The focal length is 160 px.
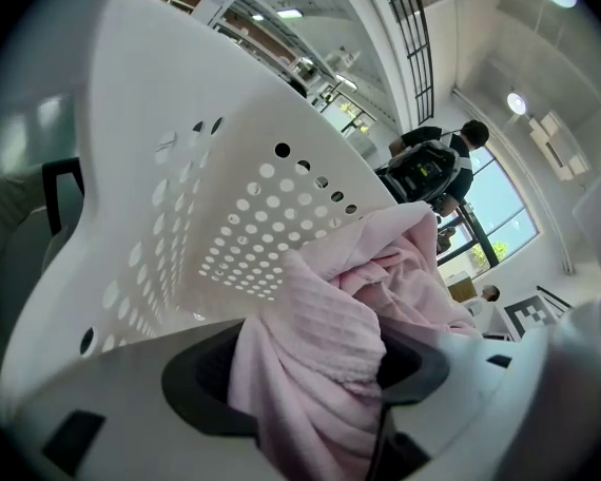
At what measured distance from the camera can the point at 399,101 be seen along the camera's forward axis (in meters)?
2.53

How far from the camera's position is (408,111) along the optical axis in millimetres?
2817

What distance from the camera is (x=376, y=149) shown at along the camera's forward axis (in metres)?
4.63

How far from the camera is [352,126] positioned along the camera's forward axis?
5208 millimetres

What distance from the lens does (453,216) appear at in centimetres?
358.5

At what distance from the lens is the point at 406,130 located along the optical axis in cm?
346.8

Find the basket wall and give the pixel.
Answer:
[206, 198]

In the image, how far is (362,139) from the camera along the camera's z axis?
454.4cm

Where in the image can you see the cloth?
[327,329]
